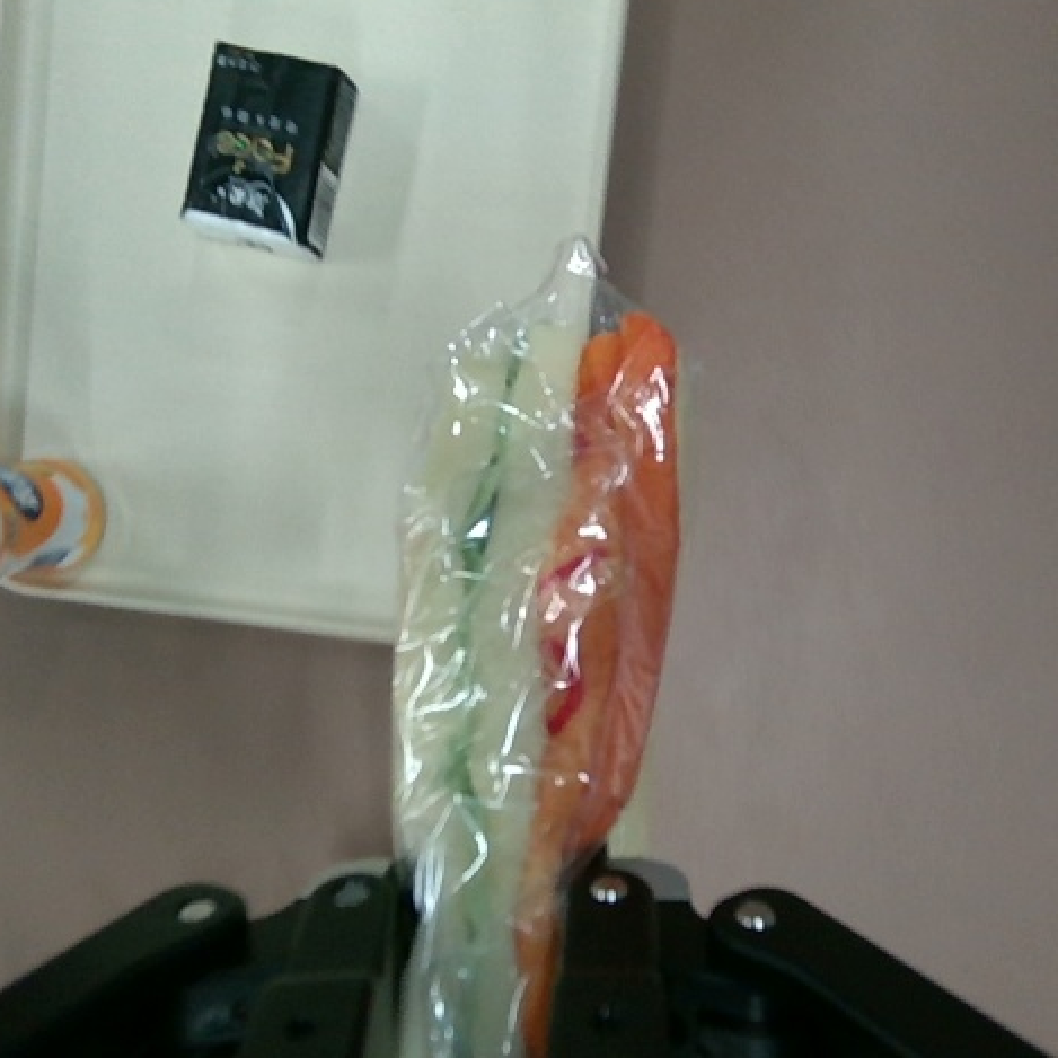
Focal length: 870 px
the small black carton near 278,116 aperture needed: 6 cm
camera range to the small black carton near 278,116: 34 cm
